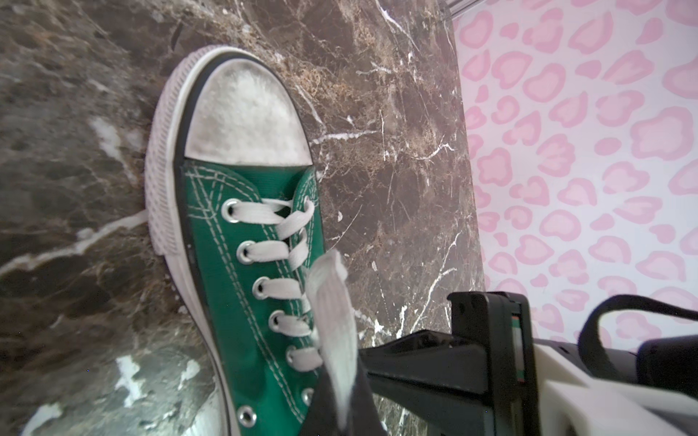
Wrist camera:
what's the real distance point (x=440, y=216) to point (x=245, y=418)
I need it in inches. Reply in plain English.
Measured in 3D, the distance from point (x=440, y=216) to point (x=245, y=418) is 14.9 inches.
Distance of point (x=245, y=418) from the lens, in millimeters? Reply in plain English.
Point (x=245, y=418) is at a depth of 107 millimeters.
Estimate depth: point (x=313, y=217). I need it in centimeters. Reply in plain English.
From the viewpoint of this photo, point (x=313, y=217) is 14.4 centimeters away.
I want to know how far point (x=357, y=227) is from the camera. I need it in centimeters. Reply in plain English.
Measured from the camera, point (x=357, y=227) is 23.3 centimeters away.
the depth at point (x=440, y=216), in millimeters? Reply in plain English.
From where the picture was taken, point (x=440, y=216) is about 409 millimeters away.
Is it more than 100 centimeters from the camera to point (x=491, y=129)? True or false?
false
